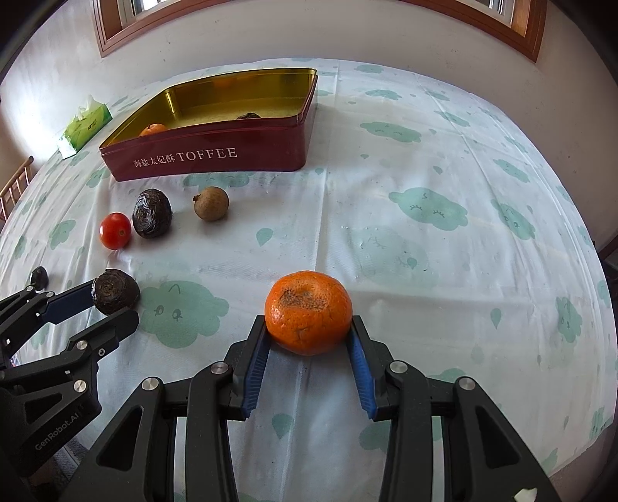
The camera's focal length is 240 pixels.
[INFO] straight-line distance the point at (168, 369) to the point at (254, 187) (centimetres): 14.7
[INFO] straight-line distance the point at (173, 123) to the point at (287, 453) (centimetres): 39.9
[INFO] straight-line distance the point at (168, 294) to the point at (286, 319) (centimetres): 9.2
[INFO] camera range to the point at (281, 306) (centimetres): 10.2
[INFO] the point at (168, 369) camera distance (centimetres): 11.3
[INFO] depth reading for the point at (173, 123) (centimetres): 26.9
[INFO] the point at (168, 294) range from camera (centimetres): 13.7
